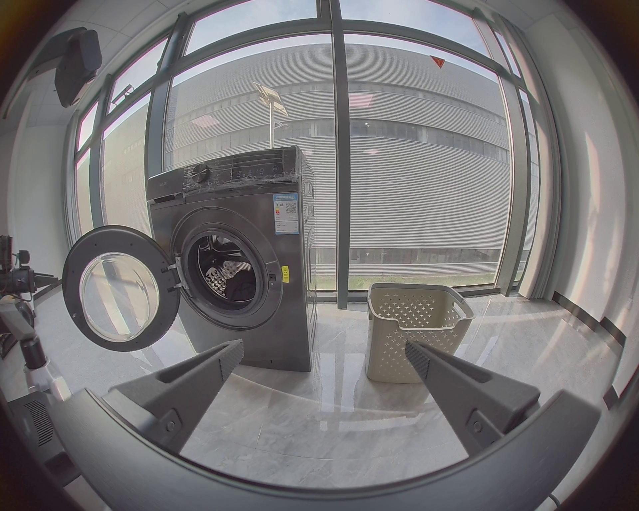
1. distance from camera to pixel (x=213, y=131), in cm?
It's about 92.0 cm away.
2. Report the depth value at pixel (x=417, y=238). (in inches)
Looks like 40.7 in.
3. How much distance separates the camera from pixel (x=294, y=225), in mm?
Its depth is about 454 mm.
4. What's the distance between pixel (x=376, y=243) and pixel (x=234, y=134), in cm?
Looks like 117.4 cm.
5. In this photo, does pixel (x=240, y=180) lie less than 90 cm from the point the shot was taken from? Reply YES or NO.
YES
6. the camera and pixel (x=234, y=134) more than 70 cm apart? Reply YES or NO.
YES
